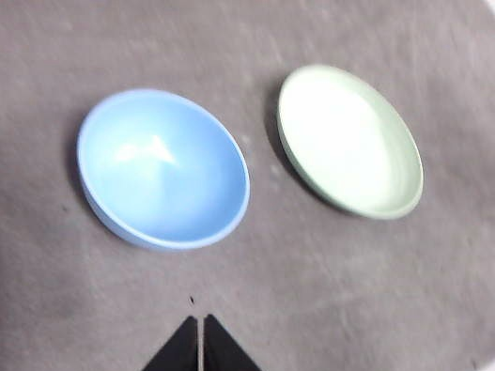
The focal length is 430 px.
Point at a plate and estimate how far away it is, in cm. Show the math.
Pixel: (349, 140)
Endpoints: (284, 80), (412, 209)
Span in pixels = sqrt((412 - 284)^2 + (209 - 80)^2) = 182 px
Real span ≈ 20.4 cm
Distance = focal length * real span / span in pixels = 430 * 20.4 / 182 = 48.2 cm
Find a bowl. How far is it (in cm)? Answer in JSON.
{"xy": [164, 170], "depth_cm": 38.2}
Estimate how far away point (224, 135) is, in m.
0.376
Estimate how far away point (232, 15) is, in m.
0.533
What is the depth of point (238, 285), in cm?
37.3
